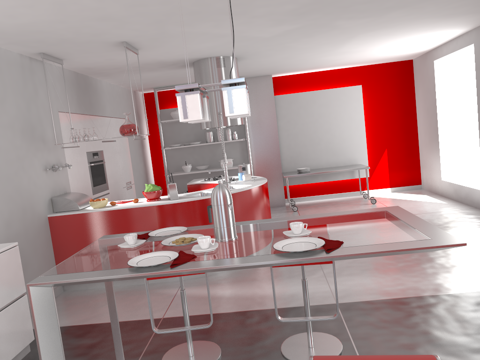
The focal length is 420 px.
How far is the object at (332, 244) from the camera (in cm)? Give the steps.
Endpoints: (318, 237), (343, 242)
Real size ≈ 10.8 cm
Apparent size = √((343 − 318)² + (242 − 237)²) = 25 px
Distance from the camera = focal length × real size / apparent size = 420 × 10.8 / 25 = 181.4 cm
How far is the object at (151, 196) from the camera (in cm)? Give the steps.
Endpoints: (142, 193), (162, 190)
Real size ≈ 22.6 cm
Apparent size = √((162 − 142)² + (193 − 190)²) = 20 px
Distance from the camera = focal length × real size / apparent size = 420 × 22.6 / 20 = 474.6 cm
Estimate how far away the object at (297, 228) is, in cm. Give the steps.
Endpoints: (289, 225), (307, 225)
Real size ≈ 8.1 cm
Apparent size = 307 − 289 = 18 px
Distance from the camera = focal length × real size / apparent size = 420 × 8.1 / 18 = 189.0 cm
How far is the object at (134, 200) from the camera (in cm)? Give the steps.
Endpoints: (117, 201), (138, 200)
Real size ≈ 25.5 cm
Apparent size = √((138 − 117)² + (201 − 200)²) = 21 px
Distance from the camera = focal length × real size / apparent size = 420 × 25.5 / 21 = 510.0 cm
